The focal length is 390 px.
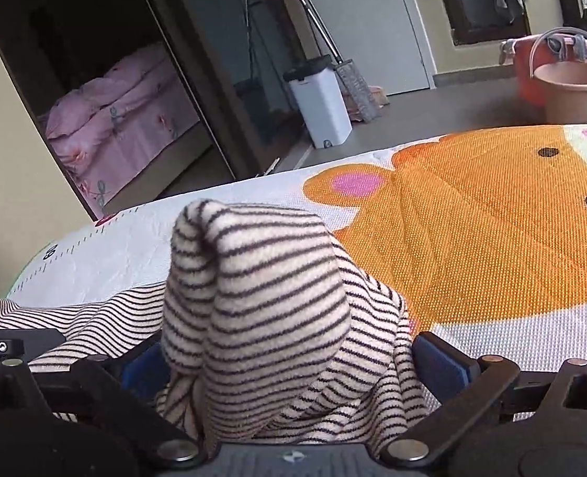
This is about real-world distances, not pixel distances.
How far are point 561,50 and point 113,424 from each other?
146.7cm

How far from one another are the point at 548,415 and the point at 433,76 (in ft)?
7.175

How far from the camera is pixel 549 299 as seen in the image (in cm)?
13.4

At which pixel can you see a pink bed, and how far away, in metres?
(115, 118), 1.578 metres

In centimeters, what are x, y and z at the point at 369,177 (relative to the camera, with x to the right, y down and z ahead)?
(5.2, -4.2, 26.2)

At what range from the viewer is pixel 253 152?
5.133ft

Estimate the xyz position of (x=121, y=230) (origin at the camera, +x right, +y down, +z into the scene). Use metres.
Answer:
(-0.190, -0.009, 0.401)

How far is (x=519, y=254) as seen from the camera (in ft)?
0.528

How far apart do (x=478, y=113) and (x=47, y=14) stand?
6.998ft

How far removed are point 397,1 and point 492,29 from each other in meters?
0.518

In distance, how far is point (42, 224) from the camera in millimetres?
712

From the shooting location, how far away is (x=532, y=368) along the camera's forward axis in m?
0.118

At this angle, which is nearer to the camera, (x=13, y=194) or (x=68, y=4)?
(x=13, y=194)

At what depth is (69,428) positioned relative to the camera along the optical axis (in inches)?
2.13

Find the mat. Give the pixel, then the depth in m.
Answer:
(523, 243), 0.164 m

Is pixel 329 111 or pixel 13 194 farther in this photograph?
pixel 329 111

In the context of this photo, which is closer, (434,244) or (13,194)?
(434,244)

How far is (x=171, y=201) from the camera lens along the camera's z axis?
0.399m

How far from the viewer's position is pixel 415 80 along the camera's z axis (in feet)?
6.415
